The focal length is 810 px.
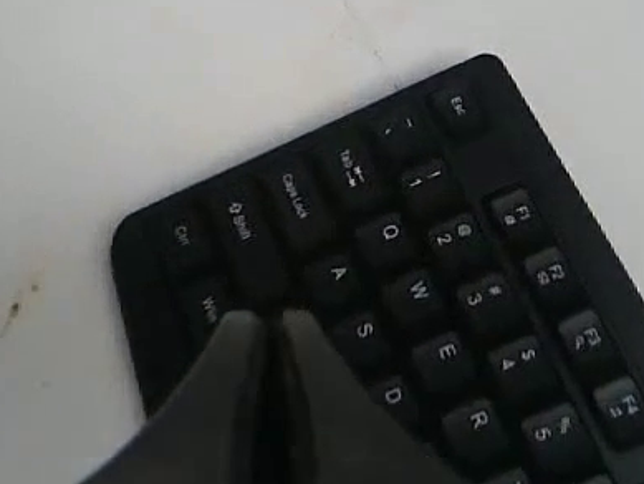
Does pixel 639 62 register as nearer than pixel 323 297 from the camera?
No

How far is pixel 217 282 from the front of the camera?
25.0cm

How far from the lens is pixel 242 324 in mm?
111

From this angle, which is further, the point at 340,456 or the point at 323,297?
the point at 323,297

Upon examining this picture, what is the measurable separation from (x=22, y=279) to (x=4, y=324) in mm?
16

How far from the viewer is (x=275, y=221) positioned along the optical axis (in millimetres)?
253

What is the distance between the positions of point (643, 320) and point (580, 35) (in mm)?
103

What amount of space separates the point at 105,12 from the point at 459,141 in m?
0.145

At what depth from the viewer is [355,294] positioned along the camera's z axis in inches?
9.59

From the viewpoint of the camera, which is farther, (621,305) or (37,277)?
(37,277)

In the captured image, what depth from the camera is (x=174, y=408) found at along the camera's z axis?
87 mm

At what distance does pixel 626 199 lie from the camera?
0.872 ft

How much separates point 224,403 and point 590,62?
0.229 metres

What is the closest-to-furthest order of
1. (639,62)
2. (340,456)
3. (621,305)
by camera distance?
(340,456), (621,305), (639,62)

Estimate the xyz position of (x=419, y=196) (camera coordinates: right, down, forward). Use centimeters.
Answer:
(2.9, -1.4, 24.9)

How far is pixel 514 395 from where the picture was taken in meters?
0.231

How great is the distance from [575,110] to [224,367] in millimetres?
210

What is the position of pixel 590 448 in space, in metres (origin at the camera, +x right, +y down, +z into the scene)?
(0.070, 0.053, 0.226)

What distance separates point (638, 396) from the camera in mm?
227

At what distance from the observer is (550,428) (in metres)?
0.227

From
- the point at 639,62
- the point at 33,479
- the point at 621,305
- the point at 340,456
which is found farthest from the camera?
the point at 639,62

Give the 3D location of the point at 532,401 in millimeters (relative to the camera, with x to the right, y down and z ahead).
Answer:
(56, 43, 230)

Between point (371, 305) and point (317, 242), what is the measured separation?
2.5cm
